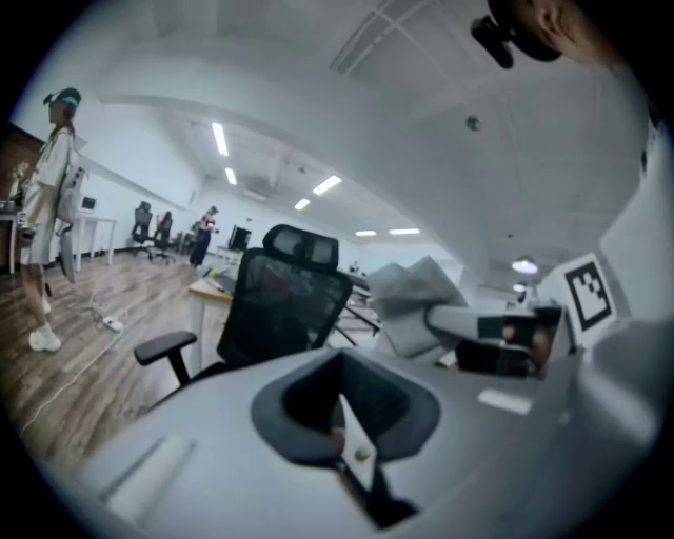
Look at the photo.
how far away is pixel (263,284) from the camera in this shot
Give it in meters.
Around 0.647 meters.
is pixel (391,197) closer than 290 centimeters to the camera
Yes.
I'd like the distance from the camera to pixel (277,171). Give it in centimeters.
Around 389.3 centimeters.
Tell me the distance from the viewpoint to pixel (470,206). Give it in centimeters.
Around 217.3 centimeters.
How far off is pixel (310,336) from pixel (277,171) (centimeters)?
Around 478.8 centimeters.
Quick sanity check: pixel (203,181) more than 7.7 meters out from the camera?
No.
